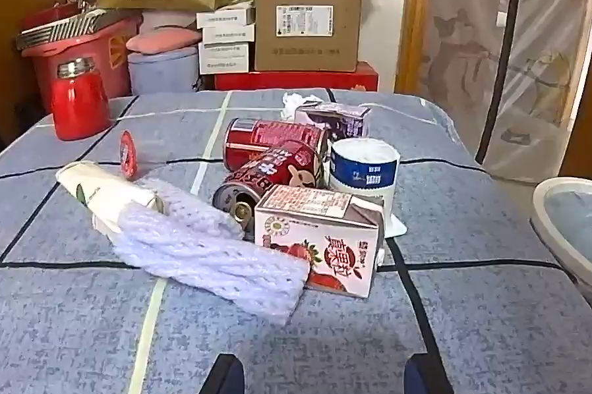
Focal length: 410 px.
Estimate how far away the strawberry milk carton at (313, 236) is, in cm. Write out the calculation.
True size ≈ 7.4 cm
Edge pixels: (254, 220), (380, 254)
Apparent size = sqrt((380 - 254)^2 + (254 - 220)^2) = 131 px
Depth = focal length * true size / apparent size = 410 * 7.4 / 131 = 23.2 cm
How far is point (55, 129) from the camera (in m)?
0.436
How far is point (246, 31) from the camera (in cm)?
80.0
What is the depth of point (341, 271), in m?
0.235
